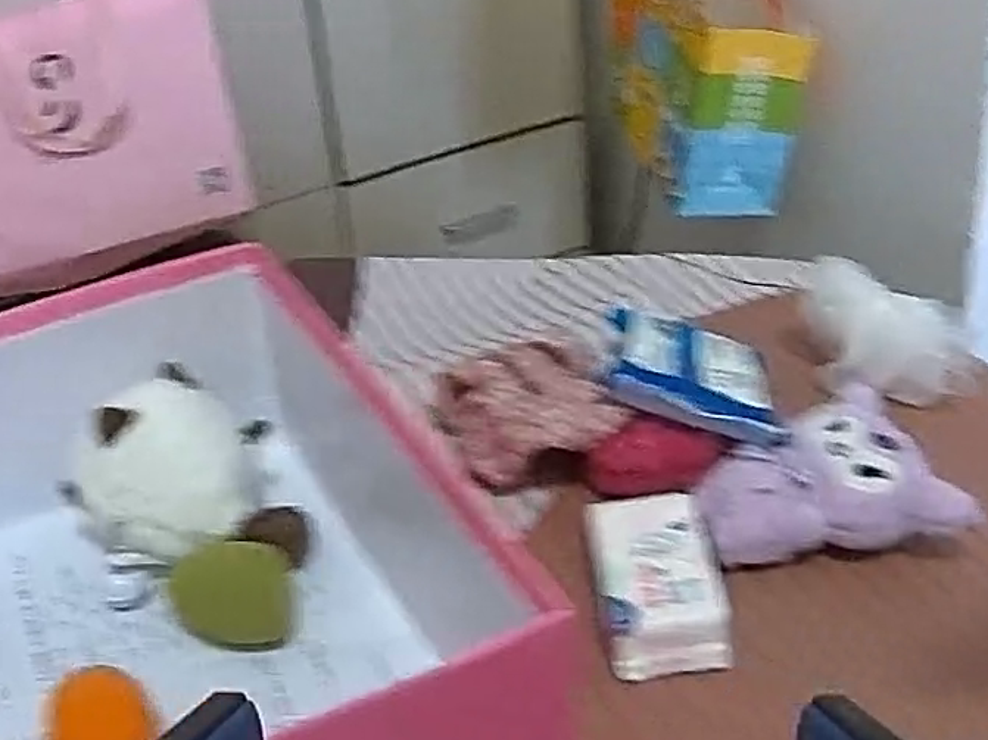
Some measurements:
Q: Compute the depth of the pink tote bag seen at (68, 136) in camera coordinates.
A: 94.3 centimeters.
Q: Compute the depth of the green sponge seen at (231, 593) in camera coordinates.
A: 41.1 centimeters.
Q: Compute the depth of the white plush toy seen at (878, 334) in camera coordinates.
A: 53.0 centimeters.
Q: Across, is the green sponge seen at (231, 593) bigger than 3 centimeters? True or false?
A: True.
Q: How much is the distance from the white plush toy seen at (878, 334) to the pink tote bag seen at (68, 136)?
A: 76.8 centimeters.
